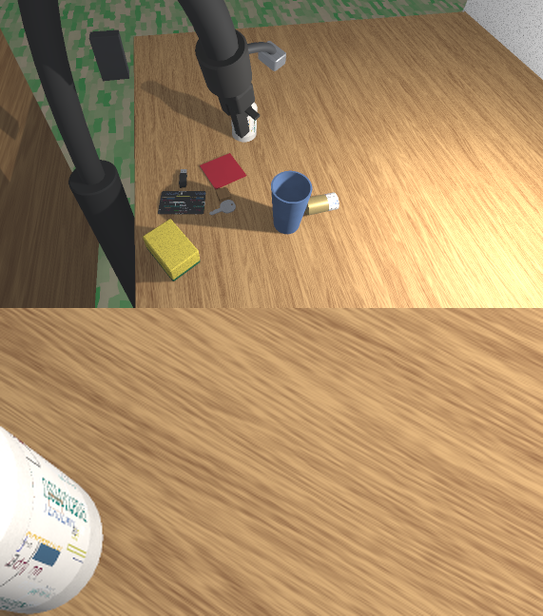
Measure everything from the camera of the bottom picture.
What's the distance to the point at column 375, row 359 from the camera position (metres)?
0.290 m
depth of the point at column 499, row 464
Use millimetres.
275 mm
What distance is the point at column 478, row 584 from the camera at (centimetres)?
26.4 cm
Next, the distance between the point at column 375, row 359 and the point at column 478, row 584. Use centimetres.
8.9 cm
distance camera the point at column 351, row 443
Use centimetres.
28.2 cm
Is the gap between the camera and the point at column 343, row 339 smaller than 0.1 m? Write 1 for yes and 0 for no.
0
